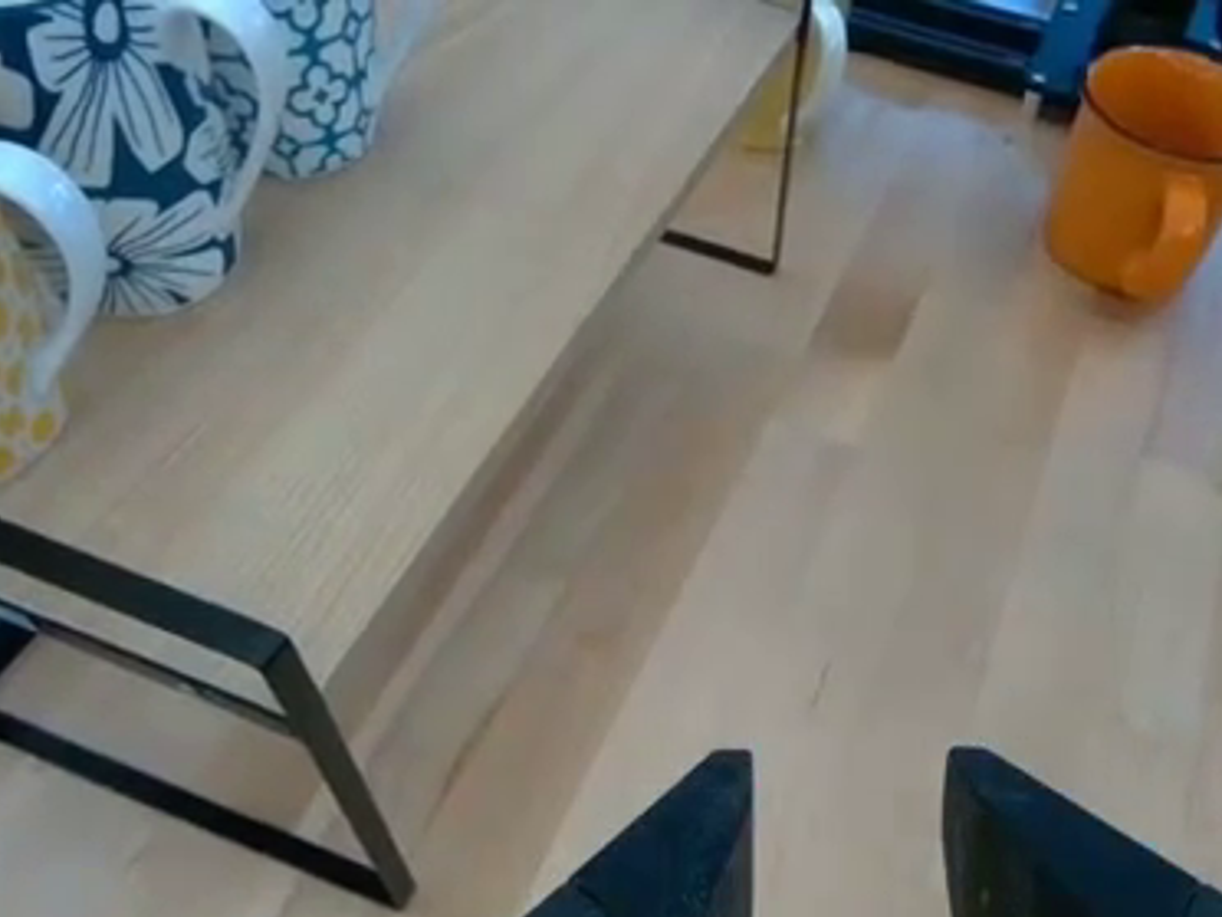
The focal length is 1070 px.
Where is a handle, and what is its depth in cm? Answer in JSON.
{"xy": [1154, 267], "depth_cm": 59.4}
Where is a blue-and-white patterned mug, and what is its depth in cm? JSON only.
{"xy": [73, 77], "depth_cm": 28.0}
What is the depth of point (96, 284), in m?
0.273
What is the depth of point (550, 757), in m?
0.432
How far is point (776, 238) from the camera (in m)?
0.618
